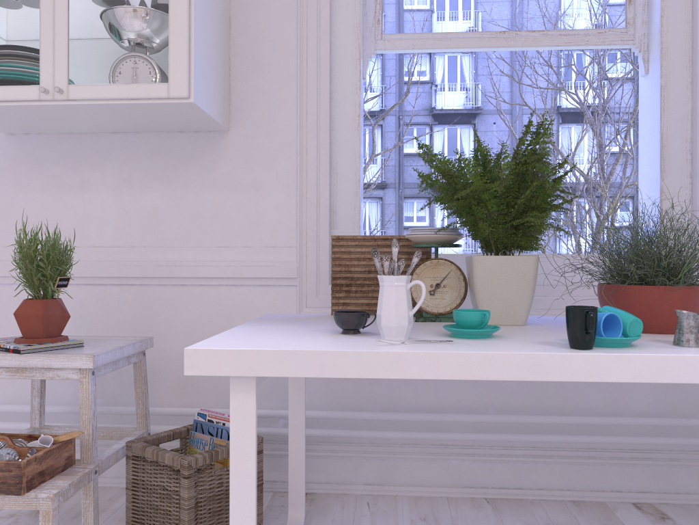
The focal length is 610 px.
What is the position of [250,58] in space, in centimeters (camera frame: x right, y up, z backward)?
(-35, 71, -212)

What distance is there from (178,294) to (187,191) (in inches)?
14.4

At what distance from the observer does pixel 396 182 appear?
542 centimetres

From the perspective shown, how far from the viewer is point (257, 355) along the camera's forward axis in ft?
3.59

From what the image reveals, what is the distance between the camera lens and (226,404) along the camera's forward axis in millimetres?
2130

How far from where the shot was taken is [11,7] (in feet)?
5.81

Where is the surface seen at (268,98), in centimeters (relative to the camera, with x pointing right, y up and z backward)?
(-28, 57, -212)

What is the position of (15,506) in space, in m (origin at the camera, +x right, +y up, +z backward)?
(-0.77, -0.56, -1.39)

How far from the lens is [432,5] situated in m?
2.23

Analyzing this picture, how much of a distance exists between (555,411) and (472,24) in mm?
1406

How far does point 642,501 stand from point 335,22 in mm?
1908

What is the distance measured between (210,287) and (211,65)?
74cm

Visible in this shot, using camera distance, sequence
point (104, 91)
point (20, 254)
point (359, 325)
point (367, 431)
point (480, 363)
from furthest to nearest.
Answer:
point (367, 431)
point (104, 91)
point (20, 254)
point (359, 325)
point (480, 363)

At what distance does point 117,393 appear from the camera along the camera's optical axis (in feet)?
7.08

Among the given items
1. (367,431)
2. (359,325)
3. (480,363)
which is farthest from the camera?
(367,431)

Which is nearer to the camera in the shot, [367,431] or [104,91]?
[104,91]

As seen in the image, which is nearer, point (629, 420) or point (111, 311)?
point (629, 420)

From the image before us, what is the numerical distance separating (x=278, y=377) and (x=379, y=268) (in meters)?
1.00

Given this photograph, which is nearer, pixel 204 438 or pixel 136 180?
pixel 204 438

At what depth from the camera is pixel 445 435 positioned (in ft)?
6.60

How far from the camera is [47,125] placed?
2.05 meters

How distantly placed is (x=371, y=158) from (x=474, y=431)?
2.15m

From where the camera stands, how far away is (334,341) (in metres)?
1.20
